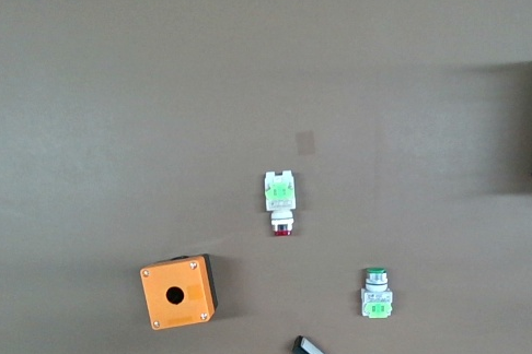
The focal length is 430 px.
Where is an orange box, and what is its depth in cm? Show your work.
Position in the image: (178, 284)
Edge pixels: (145, 297), (212, 285)
Span in the image = √((212 − 145)² + (297 − 285)²) = 68 px
Real span ≈ 8.1 cm
Distance = focal length × real span / span in the image = 430 × 8.1 / 68 = 51.2 cm
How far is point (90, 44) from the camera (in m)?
0.53
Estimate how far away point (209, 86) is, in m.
0.55
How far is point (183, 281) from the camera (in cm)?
51.1
